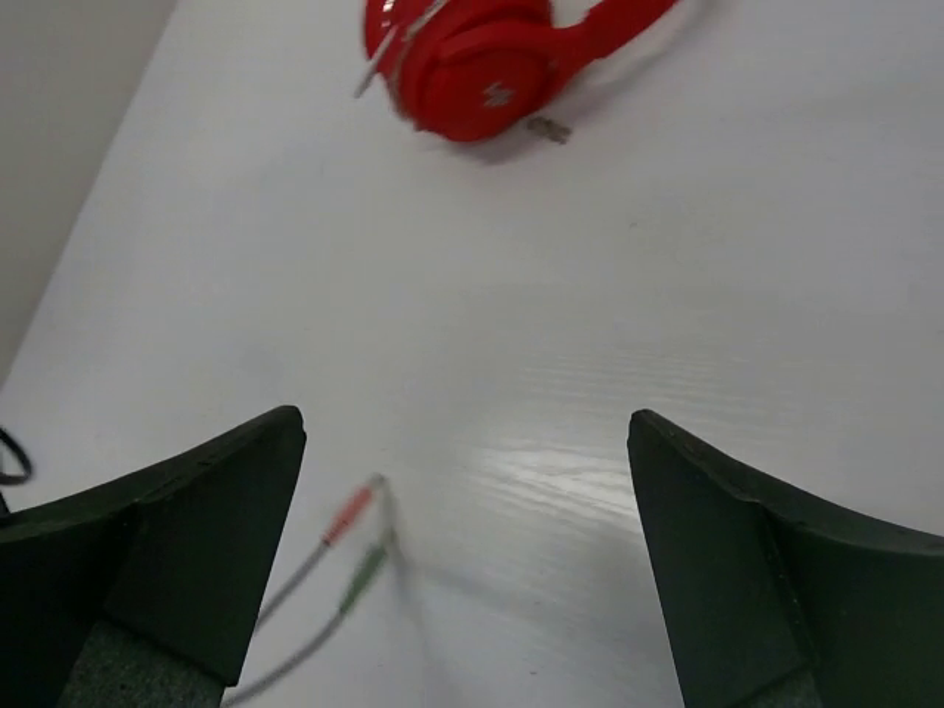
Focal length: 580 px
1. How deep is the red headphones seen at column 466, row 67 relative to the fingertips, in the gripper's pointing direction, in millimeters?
190
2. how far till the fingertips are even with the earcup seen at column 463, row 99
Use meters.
0.194
